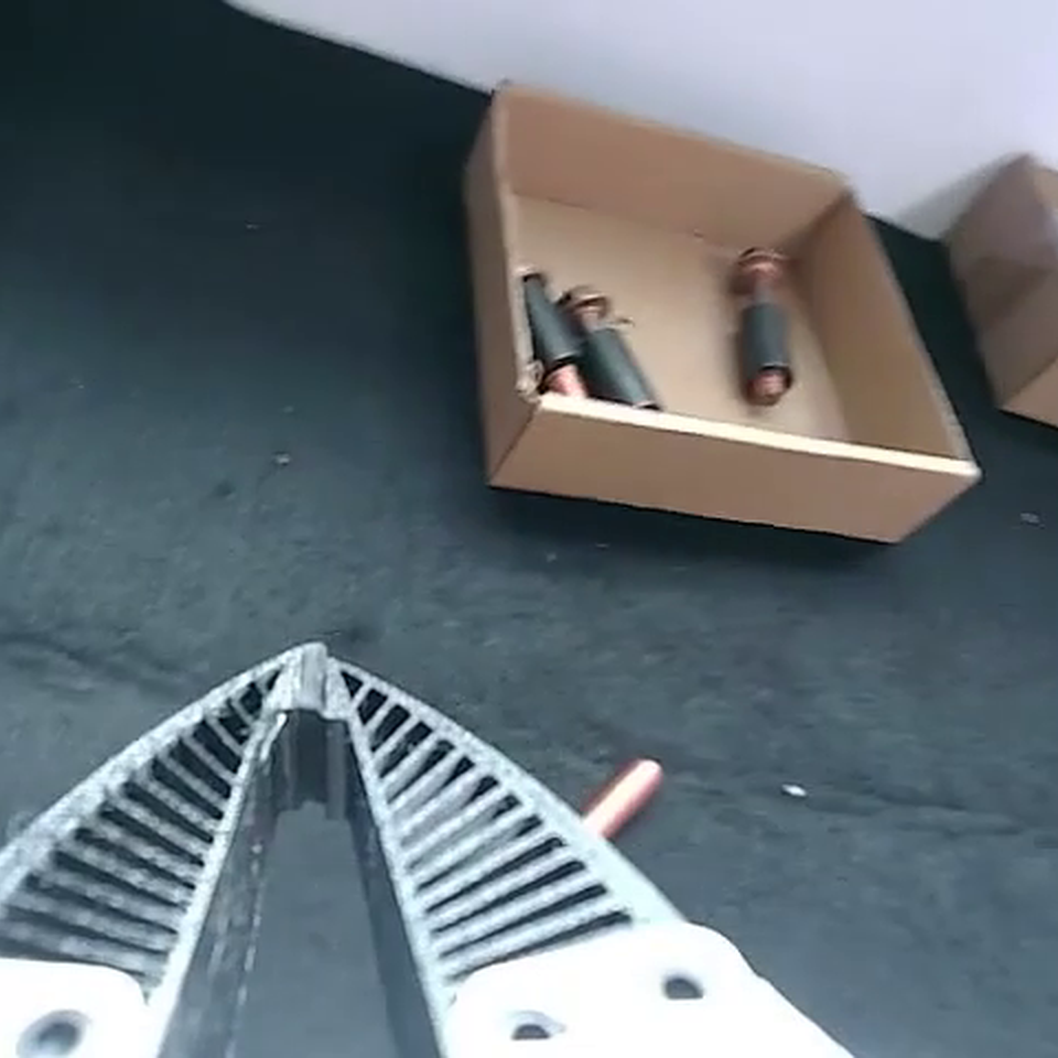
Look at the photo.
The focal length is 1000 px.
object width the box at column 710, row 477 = 0.15 m
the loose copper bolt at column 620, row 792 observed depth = 0.24 m
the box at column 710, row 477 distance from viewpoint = 0.30 m
